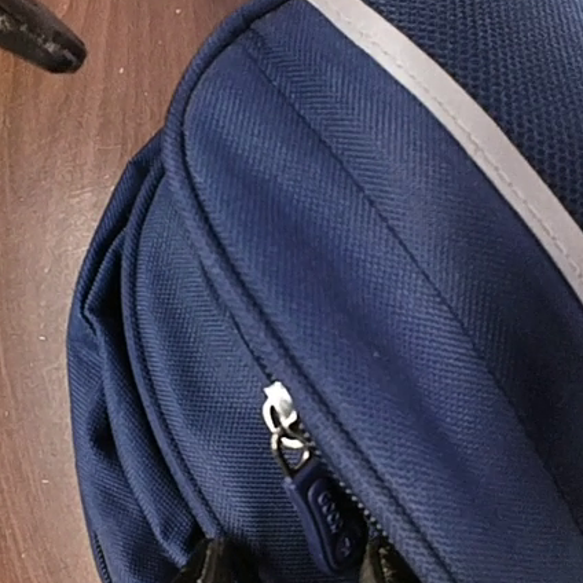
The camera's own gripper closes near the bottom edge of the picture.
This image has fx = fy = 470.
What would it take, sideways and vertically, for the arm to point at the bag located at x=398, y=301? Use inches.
Right: 0.6 inches / up: 2.3 inches
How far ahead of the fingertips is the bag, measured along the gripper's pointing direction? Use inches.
0.2 inches
